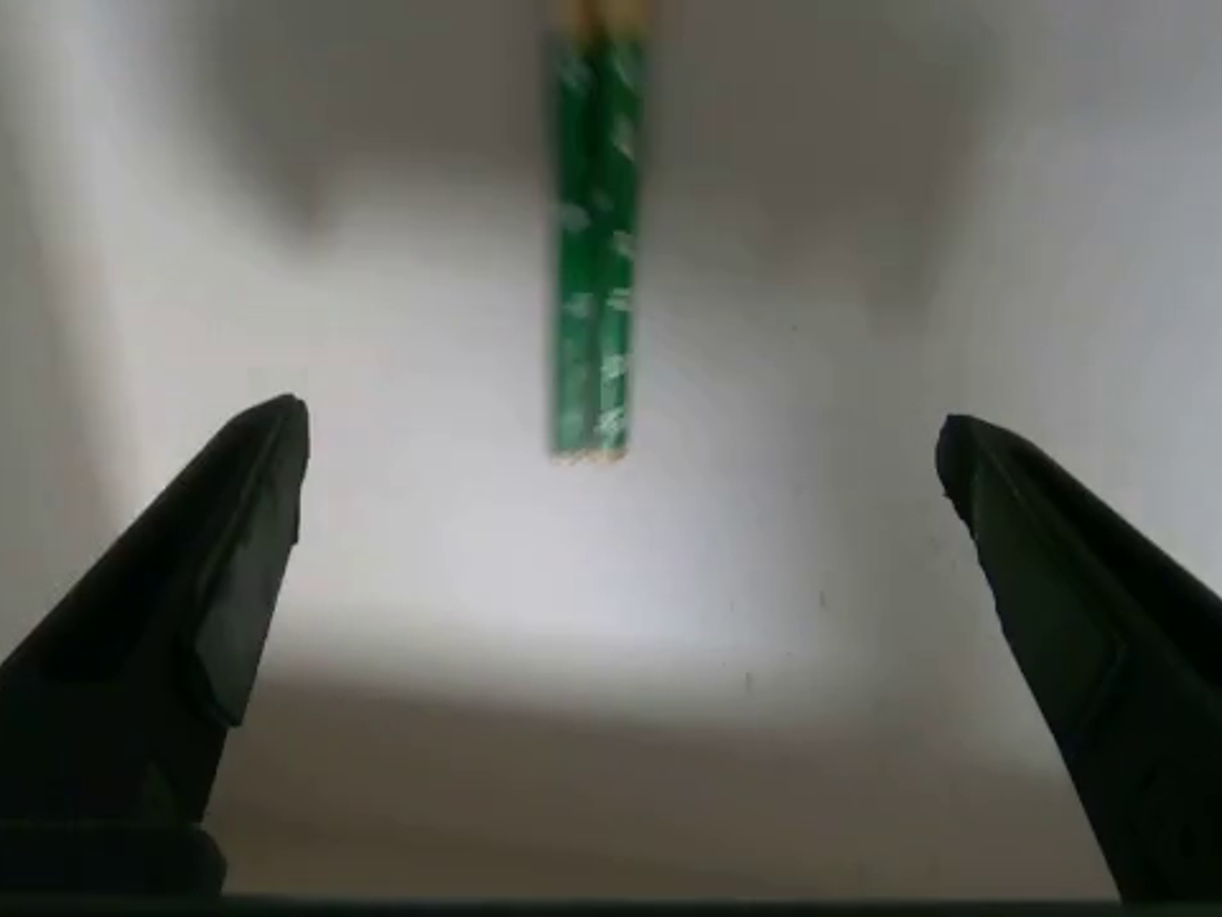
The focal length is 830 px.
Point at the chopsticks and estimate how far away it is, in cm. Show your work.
Pixel: (599, 278)
Opposite edges: (560, 228), (634, 230)
Size in the image = sqrt((634 - 560)^2 + (230 - 228)^2) = 74 px
Actual size: about 1.3 cm
Distance from the camera = focal length * actual size / size in the image = 830 * 1.3 / 74 = 14.6 cm
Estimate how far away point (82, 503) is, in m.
0.17
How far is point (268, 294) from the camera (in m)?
0.15
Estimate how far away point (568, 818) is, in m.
0.23
